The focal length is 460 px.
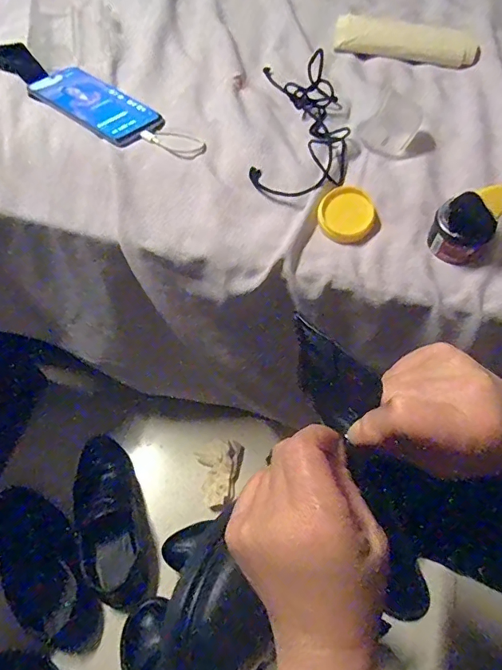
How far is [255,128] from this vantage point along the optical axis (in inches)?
20.85

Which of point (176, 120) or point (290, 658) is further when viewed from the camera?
point (176, 120)

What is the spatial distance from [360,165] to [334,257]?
0.384 feet

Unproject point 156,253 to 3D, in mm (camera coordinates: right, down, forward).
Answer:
(-100, -87, 494)

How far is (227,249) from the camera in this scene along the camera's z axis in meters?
0.481

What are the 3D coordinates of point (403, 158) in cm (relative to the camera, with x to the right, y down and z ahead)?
(16.7, -19.3, 50.5)

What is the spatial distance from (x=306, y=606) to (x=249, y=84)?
0.576 meters

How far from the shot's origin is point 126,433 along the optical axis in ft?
2.828

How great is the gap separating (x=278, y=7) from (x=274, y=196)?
1.227ft

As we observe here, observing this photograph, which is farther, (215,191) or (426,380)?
(215,191)

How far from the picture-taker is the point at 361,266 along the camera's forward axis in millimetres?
459

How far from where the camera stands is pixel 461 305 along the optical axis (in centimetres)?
43.8

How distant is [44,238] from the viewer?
20.66 inches

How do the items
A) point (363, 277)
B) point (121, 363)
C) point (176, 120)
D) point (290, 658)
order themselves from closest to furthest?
point (290, 658) < point (363, 277) < point (176, 120) < point (121, 363)

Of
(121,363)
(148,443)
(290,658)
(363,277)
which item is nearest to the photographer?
(290,658)

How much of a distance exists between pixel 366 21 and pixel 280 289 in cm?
39.0

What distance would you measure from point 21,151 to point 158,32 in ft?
0.908

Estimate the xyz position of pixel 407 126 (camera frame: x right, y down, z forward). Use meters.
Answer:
(0.168, -0.224, 0.495)

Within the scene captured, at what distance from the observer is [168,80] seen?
584 mm

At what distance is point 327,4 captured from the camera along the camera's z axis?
26.43 inches

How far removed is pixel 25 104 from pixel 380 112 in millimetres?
402

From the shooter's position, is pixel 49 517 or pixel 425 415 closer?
pixel 425 415

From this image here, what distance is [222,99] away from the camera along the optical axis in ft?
1.806
